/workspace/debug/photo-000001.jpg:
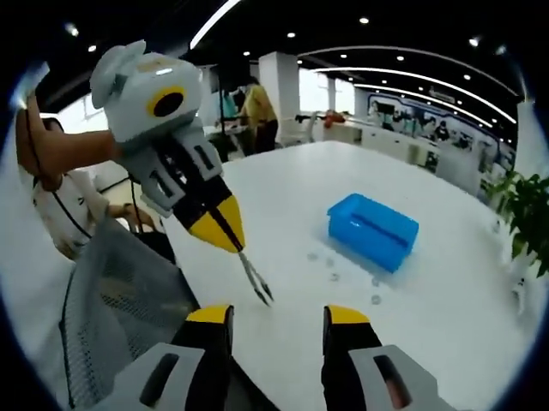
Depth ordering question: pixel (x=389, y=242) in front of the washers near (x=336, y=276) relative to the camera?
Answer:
no
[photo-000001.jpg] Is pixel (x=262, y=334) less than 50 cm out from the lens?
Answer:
yes
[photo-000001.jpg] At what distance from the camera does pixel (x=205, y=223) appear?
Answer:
It's roughly 14 cm from the lens.
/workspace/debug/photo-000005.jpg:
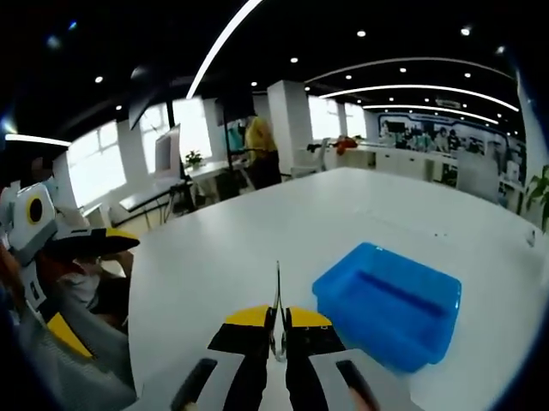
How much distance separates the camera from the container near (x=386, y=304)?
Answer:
About 19 cm from the camera.
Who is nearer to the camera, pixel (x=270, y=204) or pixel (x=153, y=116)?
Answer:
Pixel (x=270, y=204).
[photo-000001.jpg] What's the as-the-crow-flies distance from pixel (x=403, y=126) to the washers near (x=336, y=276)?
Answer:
566 cm or so.
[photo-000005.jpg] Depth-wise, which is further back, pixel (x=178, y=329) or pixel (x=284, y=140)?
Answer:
Probably pixel (x=284, y=140).
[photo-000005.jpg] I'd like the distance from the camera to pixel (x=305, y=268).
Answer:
29 cm, roughly.
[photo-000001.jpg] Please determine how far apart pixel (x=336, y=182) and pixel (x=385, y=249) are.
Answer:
Approximately 34 cm.
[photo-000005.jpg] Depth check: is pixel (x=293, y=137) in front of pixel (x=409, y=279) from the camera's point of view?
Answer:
no
